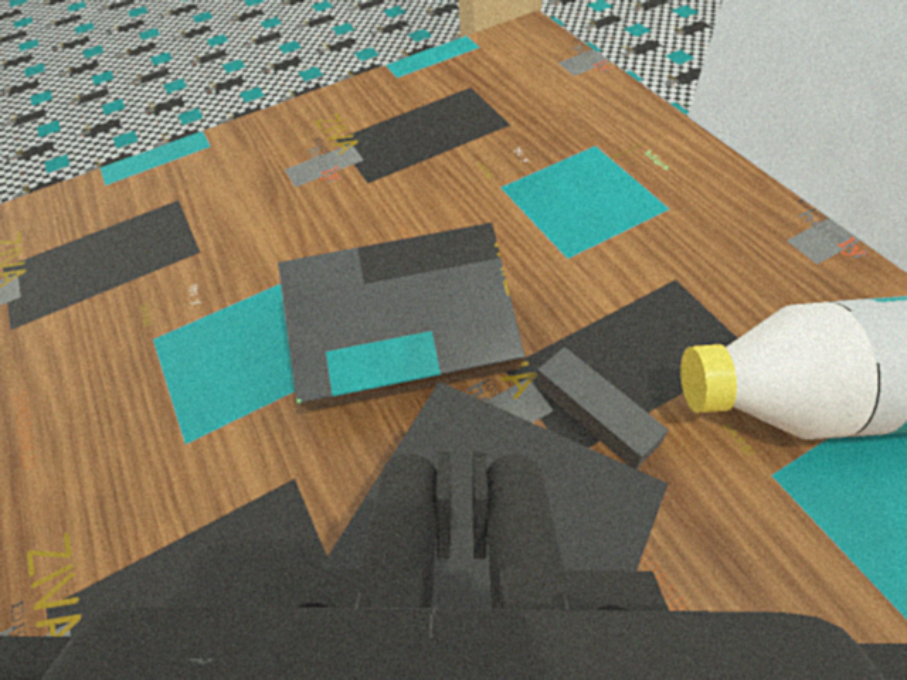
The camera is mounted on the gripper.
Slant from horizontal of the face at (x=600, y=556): 0°
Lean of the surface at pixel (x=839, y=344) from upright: 79°
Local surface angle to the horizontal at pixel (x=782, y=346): 30°
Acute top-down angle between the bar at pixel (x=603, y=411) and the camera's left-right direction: 48°
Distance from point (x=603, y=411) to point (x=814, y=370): 88 mm
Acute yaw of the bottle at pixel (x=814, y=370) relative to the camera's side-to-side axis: 3°
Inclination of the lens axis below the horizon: 55°
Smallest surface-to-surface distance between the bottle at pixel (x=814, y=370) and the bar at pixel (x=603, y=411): 14 mm
